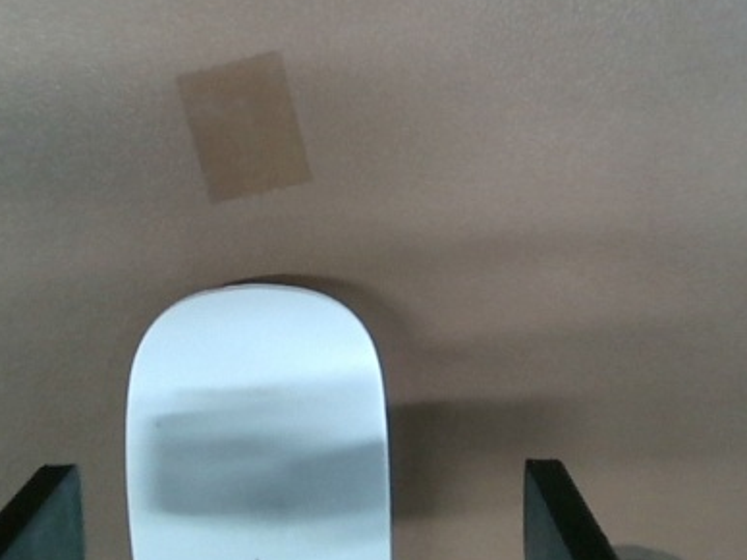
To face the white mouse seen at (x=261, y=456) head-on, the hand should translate 1 centimetre left and 0 centimetres up.
